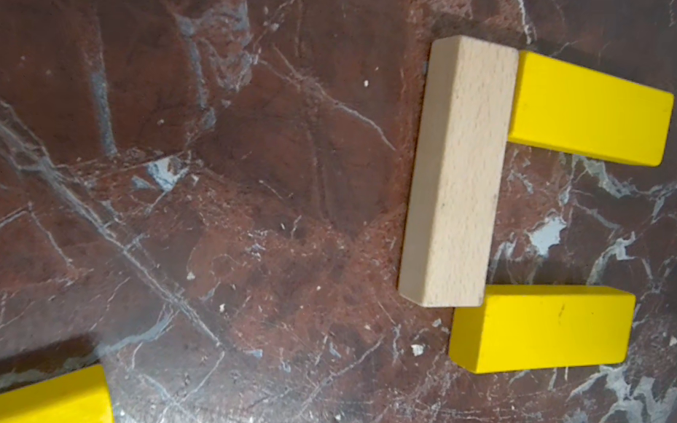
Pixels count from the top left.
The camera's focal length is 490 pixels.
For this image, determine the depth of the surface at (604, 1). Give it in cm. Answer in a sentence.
The depth is 24.2 cm.
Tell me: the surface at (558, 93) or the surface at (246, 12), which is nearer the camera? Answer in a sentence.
The surface at (246, 12) is closer.
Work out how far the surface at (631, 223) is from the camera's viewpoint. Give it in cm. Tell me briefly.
Roughly 27.6 cm from the viewpoint.
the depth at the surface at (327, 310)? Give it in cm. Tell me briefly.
18.4 cm from the camera.
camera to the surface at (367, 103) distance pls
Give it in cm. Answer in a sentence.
The surface at (367, 103) sits about 18.1 cm away.
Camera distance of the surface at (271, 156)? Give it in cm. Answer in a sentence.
It's about 16.2 cm away.
